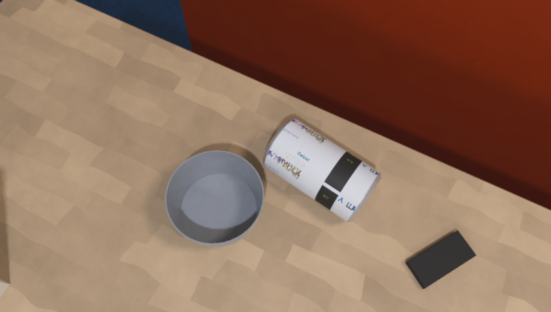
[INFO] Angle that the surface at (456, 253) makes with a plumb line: 90 degrees
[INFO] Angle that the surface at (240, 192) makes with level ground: 0 degrees
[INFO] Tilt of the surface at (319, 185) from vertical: 40 degrees
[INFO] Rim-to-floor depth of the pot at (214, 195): 0.05 meters
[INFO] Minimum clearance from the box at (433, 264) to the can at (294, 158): 0.07 meters
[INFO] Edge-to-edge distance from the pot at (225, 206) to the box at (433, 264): 0.17 meters
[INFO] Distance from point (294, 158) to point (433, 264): 0.19 meters
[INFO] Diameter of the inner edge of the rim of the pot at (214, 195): 0.10 meters
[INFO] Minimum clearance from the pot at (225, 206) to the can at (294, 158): 0.02 meters
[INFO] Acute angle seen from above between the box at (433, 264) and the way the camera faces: 57 degrees
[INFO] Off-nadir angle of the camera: 23 degrees
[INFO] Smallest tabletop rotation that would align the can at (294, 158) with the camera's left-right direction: 35 degrees
